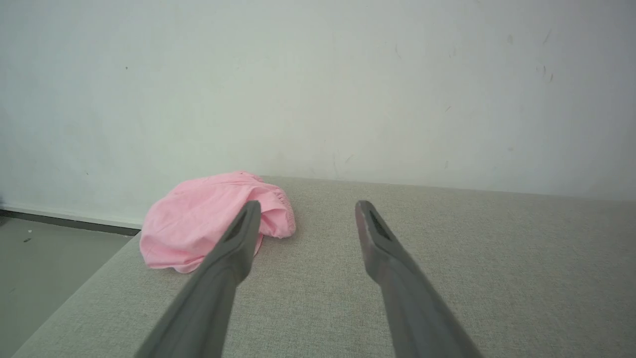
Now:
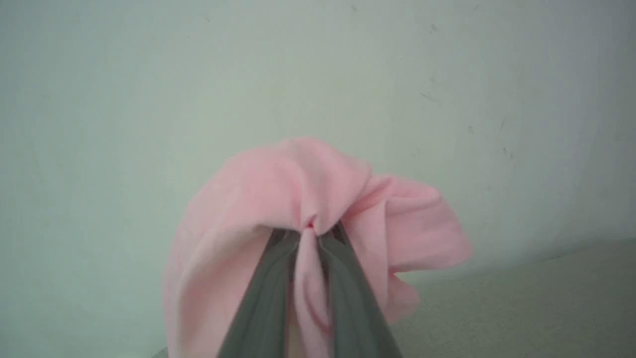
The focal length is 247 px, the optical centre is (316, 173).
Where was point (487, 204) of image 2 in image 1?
[508, 116]
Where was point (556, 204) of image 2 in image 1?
[585, 133]
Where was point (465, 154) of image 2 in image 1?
[491, 57]
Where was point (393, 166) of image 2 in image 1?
[419, 59]
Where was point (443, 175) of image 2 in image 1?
[466, 76]
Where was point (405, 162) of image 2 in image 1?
[431, 57]
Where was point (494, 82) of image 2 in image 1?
out of view
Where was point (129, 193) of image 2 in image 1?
[210, 55]
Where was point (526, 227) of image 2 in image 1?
[547, 152]
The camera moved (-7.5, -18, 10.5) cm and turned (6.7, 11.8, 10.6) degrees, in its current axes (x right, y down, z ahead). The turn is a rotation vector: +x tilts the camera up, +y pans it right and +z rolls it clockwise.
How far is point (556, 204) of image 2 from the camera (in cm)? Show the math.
In image 1: (585, 133)
Lens distortion: too large to triangulate
Estimated depth ≈ 50.5 cm
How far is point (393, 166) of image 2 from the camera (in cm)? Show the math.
In image 1: (419, 59)
Lens distortion: small
Corrected for the turn = (419, 59) rotated by (-6.7, -11.8, -10.6) degrees = (343, 86)
Disparity in y = 86 - 166 = -80 px
Pixels from centre = 86 - 173 = -87 px
Depth = (focal length * move down - pixels from centre * move ahead) / disparity = (247 * (-18) - (-87) * 10.5) / (-80) = (-4446 - (-913.5)) / (-80) = -3532.5 / (-80) = 44.2 cm
